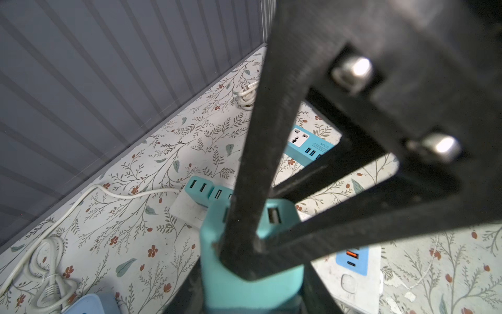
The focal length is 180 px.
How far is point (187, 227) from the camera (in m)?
0.300
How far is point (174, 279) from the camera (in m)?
0.259
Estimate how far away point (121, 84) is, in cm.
39.7
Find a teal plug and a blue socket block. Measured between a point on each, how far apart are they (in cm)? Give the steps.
Teal plug: at (232, 295), depth: about 6.7 cm
Blue socket block: at (307, 146), depth: about 31.9 cm
Offset across the image: about 12.7 cm
Depth offset = 31.9 - 6.7 = 25.2 cm
Distance = sqrt(offset across the image^2 + depth offset^2) = sqrt(12.7^2 + 25.2^2) = 28.2 cm
